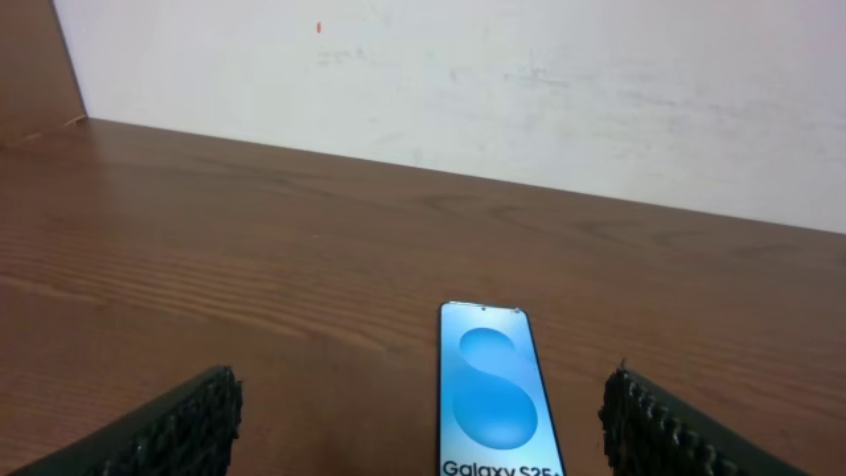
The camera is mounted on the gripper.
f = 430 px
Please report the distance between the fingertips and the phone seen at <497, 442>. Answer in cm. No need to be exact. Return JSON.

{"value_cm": 19}

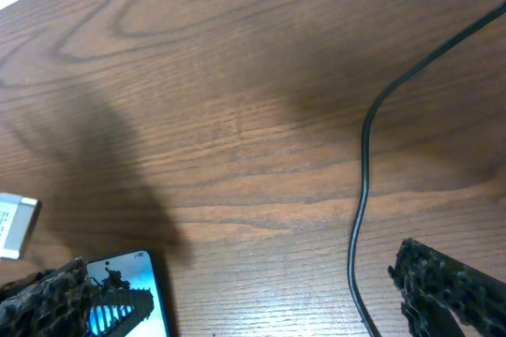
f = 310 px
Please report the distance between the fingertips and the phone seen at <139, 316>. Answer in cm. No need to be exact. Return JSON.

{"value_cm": 15}

